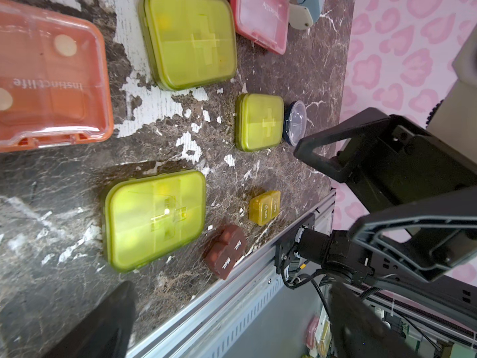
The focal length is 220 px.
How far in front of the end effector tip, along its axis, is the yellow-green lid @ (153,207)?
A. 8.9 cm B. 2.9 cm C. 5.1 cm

A

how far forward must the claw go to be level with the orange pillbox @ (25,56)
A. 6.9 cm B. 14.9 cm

A

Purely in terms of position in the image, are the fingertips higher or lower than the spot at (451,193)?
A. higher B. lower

B

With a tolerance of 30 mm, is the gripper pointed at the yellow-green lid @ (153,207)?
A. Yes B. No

B

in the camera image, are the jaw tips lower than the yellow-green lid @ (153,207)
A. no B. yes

B

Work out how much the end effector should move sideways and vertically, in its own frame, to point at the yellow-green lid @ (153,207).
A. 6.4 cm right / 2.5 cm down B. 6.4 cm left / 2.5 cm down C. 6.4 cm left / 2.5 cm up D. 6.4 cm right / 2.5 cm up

B

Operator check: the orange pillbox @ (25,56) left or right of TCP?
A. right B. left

B

